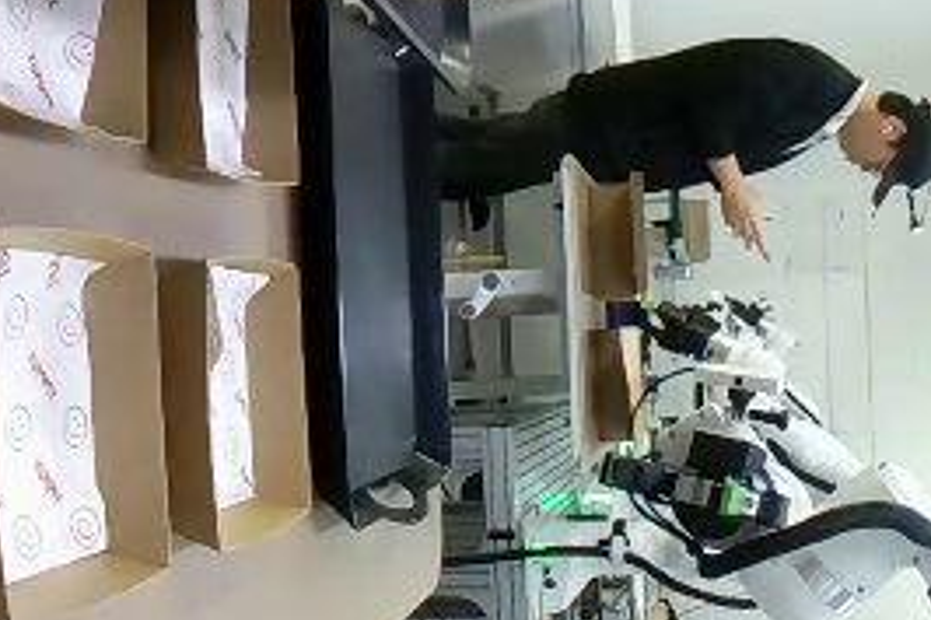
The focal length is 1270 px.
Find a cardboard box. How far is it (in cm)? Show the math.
Location: (124, 288)
Opposite edges: (39, 230), (60, 618)
Apparent span = sqrt((60 - 39)**2 + (618 - 230)**2) = 389 px
Physical span ~ 15.3 cm
Depth = focal length * physical span / apparent span = 1270 * 15.3 / 389 = 50.0 cm
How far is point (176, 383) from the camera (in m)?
0.603
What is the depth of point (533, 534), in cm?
261.4
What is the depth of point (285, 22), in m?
0.747
